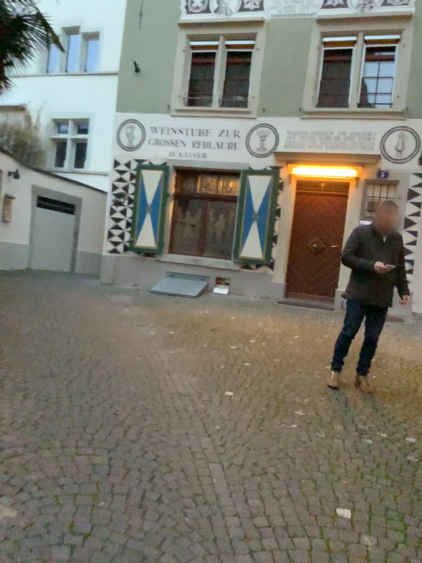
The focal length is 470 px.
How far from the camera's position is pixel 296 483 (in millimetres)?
2611

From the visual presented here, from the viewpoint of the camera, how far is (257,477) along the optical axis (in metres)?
2.64

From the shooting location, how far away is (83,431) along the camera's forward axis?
9.52 ft

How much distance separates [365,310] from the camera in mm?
4242

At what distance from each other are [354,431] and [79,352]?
2594 mm

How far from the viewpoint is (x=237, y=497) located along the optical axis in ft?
7.97

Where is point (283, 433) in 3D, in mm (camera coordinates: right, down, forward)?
(508, 1092, 3262)

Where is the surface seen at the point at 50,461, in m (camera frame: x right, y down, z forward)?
(-0.84, 0.98, 2.47)

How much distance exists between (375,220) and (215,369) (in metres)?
2.05

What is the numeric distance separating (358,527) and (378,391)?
2.29m

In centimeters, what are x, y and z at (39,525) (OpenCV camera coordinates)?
(-71, 104, 196)

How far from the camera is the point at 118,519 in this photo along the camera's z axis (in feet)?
6.86

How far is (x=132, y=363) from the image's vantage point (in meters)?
4.50

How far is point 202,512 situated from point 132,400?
1423 mm

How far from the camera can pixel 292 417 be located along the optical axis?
11.6 ft

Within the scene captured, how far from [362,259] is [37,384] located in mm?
2927

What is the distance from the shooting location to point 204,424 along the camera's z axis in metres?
3.31
